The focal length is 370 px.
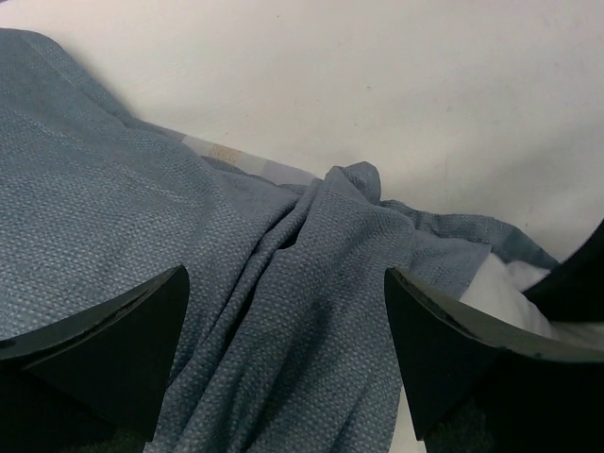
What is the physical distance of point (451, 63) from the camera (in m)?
0.378

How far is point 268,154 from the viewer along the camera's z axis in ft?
1.190

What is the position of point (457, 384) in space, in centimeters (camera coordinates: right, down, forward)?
(3.4, 3.3, 8.2)

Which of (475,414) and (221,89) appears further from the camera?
(221,89)

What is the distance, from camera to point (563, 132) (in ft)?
1.253

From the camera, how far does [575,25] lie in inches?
15.27

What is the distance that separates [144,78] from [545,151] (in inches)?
16.07

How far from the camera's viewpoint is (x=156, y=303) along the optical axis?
0.379ft

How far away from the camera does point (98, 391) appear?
0.083 metres

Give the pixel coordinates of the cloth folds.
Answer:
(284, 277)

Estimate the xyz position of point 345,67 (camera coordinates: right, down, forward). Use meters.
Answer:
(0.042, -0.165, 0.372)

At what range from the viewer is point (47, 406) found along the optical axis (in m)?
0.067

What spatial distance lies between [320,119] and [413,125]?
0.307 ft

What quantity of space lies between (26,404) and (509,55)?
461 millimetres

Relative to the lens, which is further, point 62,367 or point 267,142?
point 267,142

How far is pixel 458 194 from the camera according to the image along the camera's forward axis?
373 mm

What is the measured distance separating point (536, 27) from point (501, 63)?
2.15 inches

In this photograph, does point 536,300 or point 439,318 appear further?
point 536,300
